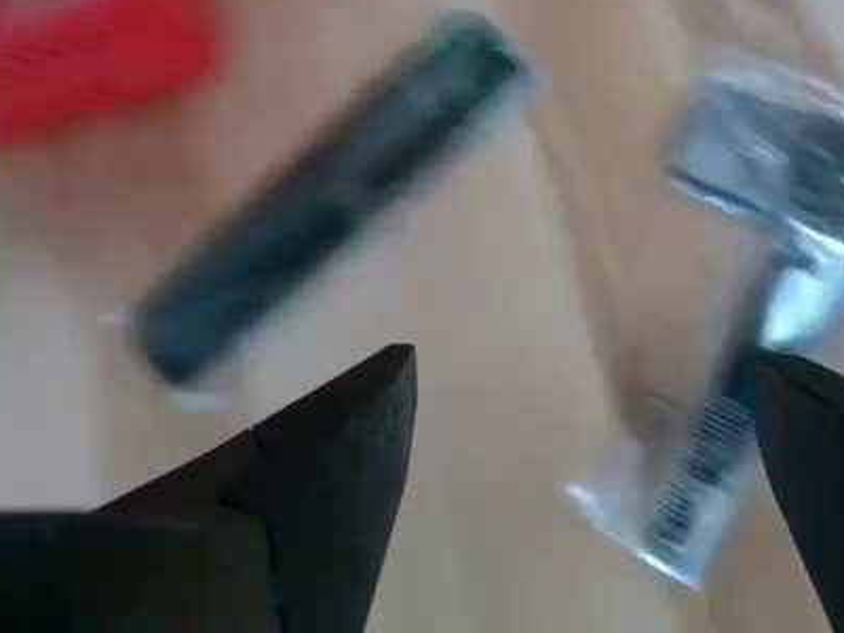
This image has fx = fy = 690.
Query: In order to align with the dark wrapped packet at (330, 186), should the arm translate left or right?
Result: Left.
Query: If the end effector travels 14 centimetres straight along where it's pointed, does it stop short of the dark wrapped packet at (330, 186)?
Result: No.
